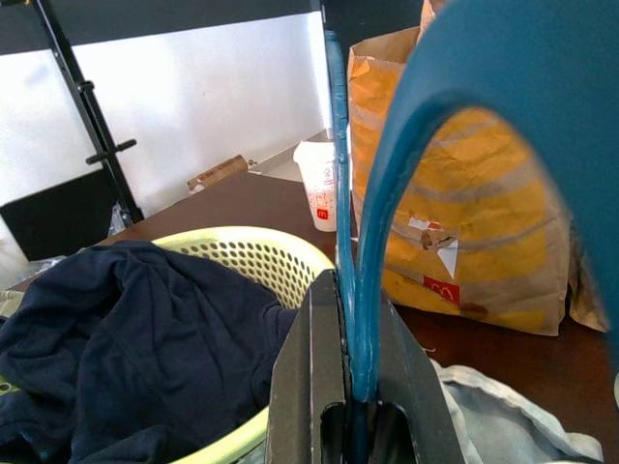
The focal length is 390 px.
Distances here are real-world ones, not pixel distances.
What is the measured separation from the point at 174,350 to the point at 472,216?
28.5 cm

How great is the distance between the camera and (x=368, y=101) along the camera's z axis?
0.968 feet

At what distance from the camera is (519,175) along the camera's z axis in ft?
0.92

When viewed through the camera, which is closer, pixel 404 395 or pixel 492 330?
pixel 404 395

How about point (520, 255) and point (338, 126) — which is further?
point (520, 255)

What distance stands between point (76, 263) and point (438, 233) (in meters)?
0.35

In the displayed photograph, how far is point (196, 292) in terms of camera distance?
42.4 centimetres

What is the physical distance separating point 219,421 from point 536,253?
28.3 cm

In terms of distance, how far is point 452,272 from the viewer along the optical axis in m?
0.33

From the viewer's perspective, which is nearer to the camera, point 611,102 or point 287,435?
point 611,102

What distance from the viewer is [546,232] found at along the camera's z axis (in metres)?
0.30

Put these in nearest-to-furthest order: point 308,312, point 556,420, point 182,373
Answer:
point 308,312, point 556,420, point 182,373

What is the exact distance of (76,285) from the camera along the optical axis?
379 mm

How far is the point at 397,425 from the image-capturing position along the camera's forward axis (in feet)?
0.21

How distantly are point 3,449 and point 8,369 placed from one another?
0.226ft

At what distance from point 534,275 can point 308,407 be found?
0.31 m

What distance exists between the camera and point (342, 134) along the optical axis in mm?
109

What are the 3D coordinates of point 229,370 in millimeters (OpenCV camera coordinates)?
(-70, 126, 338)

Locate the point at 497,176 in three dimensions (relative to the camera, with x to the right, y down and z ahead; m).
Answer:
(0.137, -0.037, 0.282)

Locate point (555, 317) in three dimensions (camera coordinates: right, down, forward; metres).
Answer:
(0.212, 0.078, 0.332)

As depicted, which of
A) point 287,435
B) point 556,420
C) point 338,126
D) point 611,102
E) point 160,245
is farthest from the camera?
point 160,245

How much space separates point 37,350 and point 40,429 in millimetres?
87

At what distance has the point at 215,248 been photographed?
46.4 centimetres
